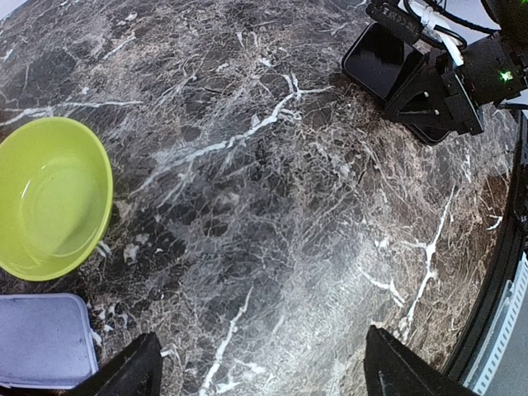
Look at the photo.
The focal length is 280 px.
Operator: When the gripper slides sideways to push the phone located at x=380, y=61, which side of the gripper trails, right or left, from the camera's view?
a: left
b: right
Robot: a
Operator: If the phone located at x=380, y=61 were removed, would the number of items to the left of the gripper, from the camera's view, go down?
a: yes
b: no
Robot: b
